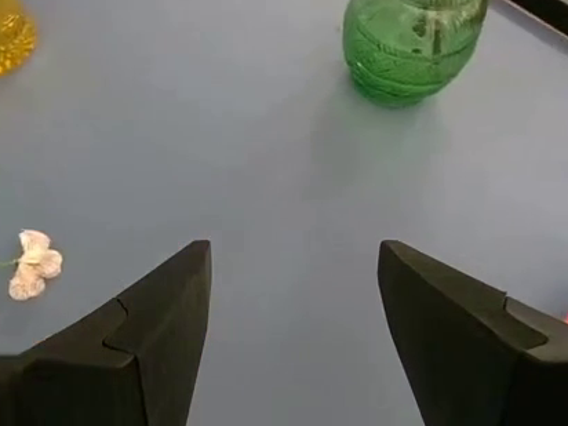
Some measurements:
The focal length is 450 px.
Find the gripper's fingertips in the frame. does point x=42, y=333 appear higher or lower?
lower
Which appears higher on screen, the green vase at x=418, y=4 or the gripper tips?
the green vase at x=418, y=4
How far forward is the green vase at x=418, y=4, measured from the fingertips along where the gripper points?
5.3 inches
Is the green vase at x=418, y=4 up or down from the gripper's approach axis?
up
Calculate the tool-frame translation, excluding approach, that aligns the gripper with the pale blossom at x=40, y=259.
5.1 inches to the left / 2.5 inches down
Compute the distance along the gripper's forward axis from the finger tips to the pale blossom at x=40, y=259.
4.4 inches
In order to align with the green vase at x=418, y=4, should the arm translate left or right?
right
